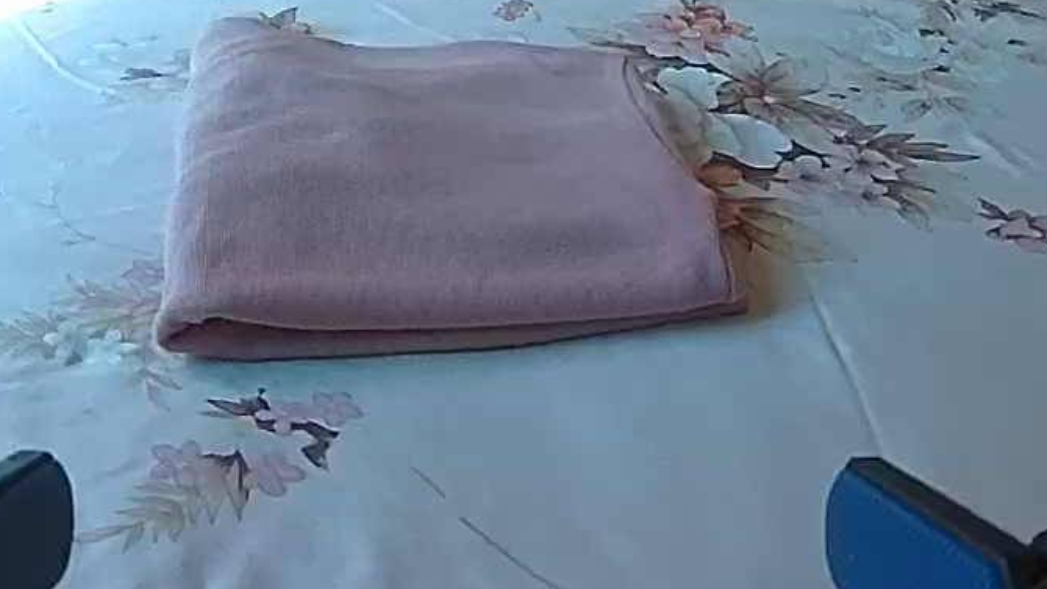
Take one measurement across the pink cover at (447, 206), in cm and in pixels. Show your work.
Physical size ≈ 23.4 cm
Edges: (176, 182), (718, 230)
Size in the image = sqrt((718 - 176)^2 + (230 - 182)^2) = 544 px
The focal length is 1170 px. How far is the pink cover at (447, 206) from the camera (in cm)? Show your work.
Distance from the camera = focal length * physical size / size in the image = 1170 * 23.4 / 544 = 50.3 cm
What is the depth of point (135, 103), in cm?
65.9
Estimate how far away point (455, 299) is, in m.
0.46
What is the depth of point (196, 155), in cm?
52.2
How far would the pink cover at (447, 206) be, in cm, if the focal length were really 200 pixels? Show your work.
Distance from the camera = focal length * physical size / size in the image = 200 * 23.4 / 544 = 8.6 cm
